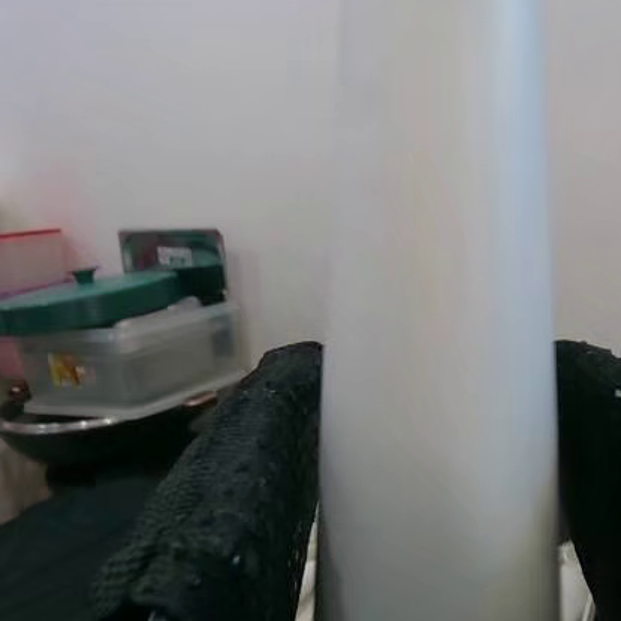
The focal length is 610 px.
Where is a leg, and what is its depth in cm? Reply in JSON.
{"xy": [436, 334], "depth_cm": 7.4}
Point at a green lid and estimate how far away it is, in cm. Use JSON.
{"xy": [84, 303], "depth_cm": 81.8}
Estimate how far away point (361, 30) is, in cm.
8.2
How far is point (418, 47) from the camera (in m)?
0.08
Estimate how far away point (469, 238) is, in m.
0.07
